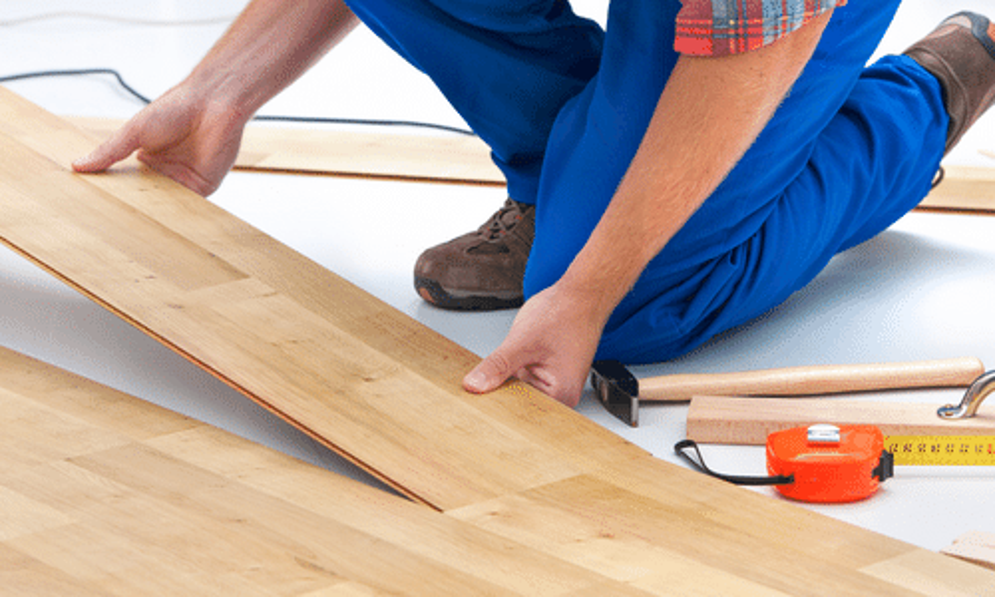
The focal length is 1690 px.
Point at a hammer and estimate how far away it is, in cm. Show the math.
Pixel: (775, 381)
Edge pixels: (596, 393), (982, 373)
Size in the image = sqrt((982 - 596)^2 + (393 - 373)^2) = 387 px
Actual size ≈ 28.8 cm
Distance = focal length * actual size / size in the image = 1690 * 28.8 / 387 = 125.8 cm
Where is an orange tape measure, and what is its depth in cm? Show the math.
Pixel: (828, 462)
Edge pixels: (767, 460), (892, 464)
Size in the image = sqrt((892 - 767)^2 + (464 - 460)^2) = 125 px
Actual size ≈ 8.3 cm
Distance = focal length * actual size / size in the image = 1690 * 8.3 / 125 = 112.2 cm
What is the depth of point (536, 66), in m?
1.437
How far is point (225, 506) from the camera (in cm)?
104.8
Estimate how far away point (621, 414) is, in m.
1.247
